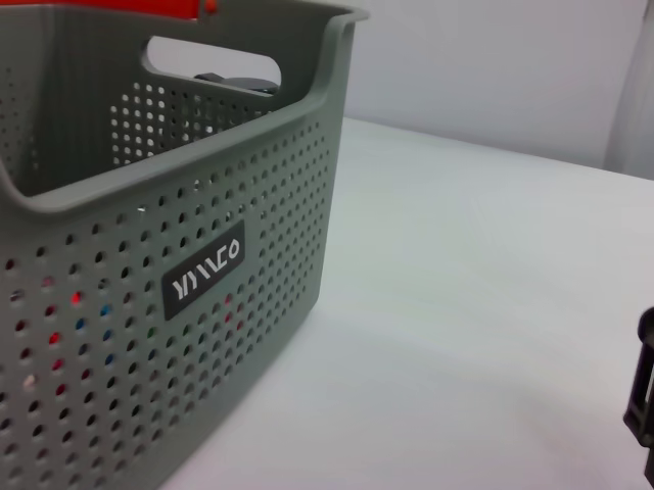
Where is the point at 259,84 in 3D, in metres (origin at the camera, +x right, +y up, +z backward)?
(-0.048, 0.130, -0.490)

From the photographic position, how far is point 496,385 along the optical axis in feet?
1.215

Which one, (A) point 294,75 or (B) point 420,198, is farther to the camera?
(B) point 420,198

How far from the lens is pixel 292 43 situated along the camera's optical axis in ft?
1.283

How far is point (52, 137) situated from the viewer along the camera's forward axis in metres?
0.461

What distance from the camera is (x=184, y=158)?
213 millimetres

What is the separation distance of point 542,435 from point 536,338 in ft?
0.311

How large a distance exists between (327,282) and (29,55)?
10.24 inches

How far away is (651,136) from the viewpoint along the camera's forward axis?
0.747 meters

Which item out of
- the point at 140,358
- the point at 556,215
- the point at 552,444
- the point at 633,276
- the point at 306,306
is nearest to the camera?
the point at 140,358

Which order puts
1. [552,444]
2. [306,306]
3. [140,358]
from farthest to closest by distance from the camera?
[306,306]
[552,444]
[140,358]

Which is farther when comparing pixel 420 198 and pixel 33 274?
pixel 420 198

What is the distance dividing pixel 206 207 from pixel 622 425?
0.263m

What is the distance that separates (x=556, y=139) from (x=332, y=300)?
48.7 cm

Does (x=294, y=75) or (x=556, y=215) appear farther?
(x=556, y=215)

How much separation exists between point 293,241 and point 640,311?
0.280 metres

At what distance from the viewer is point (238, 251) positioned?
278 millimetres

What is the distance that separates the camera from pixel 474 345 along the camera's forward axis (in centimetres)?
40.5

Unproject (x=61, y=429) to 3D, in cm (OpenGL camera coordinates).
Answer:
(-8.6, -6.0, -20.9)

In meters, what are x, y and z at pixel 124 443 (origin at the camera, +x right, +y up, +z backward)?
(-0.075, -0.075, -0.241)

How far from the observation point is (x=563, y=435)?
0.337 m

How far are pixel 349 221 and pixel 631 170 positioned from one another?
1.367 feet

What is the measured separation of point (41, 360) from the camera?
0.193 meters
